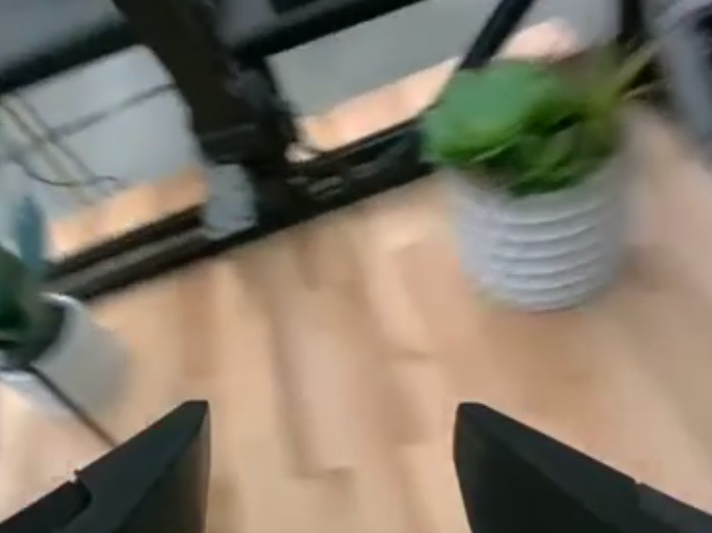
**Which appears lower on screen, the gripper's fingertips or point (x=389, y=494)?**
Point (x=389, y=494)

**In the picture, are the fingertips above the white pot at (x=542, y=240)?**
No

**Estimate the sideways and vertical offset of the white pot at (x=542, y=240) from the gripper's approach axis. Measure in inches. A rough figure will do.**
Right: 7 in, down: 2 in

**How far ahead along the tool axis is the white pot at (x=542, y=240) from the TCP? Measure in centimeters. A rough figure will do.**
About 36 cm

